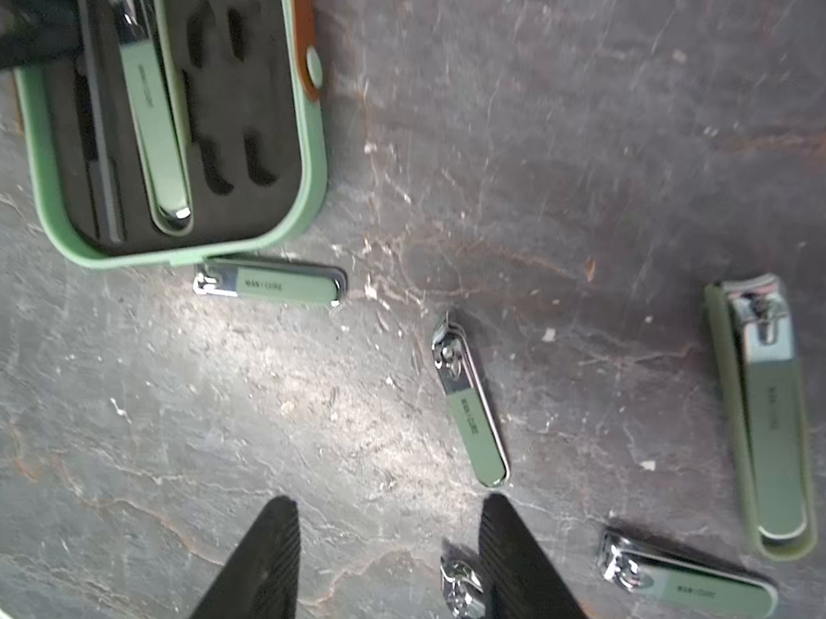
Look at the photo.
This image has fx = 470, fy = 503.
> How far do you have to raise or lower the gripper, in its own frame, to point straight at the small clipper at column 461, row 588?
down: 8.9 cm
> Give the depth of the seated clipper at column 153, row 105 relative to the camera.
about 17.6 cm
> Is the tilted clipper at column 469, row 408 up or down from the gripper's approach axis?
down
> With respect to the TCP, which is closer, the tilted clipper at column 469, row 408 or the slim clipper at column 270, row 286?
the tilted clipper
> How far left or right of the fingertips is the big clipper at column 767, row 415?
right: 11.8 cm
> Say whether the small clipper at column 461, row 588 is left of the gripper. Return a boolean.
false
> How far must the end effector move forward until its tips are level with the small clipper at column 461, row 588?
about 4.4 cm
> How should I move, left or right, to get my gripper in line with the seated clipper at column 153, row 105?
left
